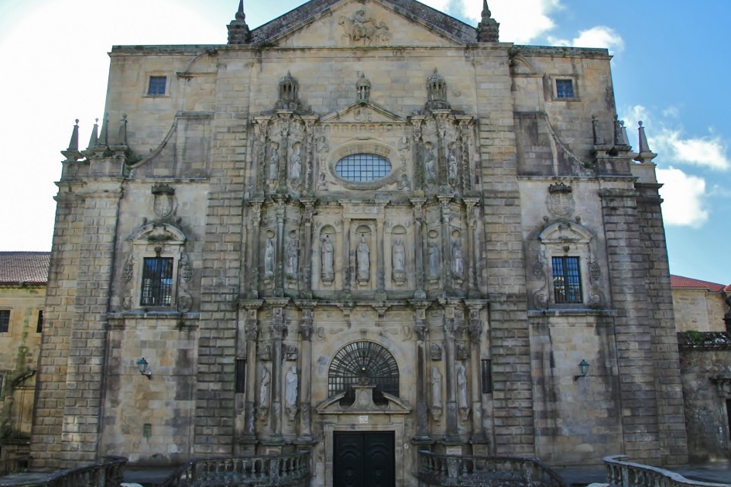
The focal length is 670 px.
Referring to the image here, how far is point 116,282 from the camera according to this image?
24364 mm

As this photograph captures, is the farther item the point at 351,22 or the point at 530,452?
the point at 351,22

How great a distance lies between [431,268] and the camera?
24.0 metres

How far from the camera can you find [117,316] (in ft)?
78.1

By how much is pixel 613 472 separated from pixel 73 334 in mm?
18421

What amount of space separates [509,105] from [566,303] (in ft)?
25.9

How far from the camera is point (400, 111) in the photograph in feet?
85.8

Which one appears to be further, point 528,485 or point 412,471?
point 412,471

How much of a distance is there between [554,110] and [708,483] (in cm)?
1623

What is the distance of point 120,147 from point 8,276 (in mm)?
13168

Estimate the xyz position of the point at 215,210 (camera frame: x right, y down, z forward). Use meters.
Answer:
(-5.61, -1.22, 24.86)

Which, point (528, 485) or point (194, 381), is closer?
point (528, 485)

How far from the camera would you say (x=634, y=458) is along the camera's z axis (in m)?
23.0

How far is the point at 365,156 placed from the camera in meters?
26.0

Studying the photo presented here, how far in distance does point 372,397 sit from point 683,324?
27.8 meters

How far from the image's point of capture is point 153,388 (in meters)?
23.4

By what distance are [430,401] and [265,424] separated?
5.70 m

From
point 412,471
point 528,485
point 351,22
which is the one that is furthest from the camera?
point 351,22

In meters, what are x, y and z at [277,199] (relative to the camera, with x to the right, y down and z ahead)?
(-3.18, -1.60, 24.03)

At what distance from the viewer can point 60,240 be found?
25.6m

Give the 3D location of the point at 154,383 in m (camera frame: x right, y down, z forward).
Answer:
(-7.42, 4.93, 23.42)

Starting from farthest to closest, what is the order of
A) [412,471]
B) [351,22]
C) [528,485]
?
1. [351,22]
2. [412,471]
3. [528,485]

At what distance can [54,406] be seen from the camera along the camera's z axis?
23.9 m
